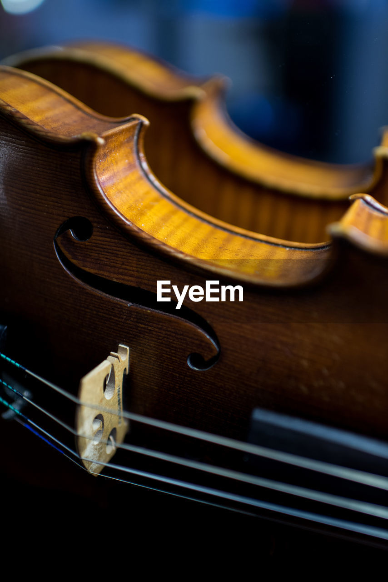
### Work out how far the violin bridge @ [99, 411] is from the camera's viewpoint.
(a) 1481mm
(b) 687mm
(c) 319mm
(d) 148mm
(d) 148mm

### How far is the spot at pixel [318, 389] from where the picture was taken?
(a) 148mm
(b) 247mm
(a) 148mm

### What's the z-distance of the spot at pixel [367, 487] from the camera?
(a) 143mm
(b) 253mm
(a) 143mm

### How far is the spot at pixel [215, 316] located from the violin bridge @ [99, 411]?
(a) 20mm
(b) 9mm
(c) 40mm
(c) 40mm

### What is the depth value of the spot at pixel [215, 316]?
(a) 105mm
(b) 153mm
(b) 153mm

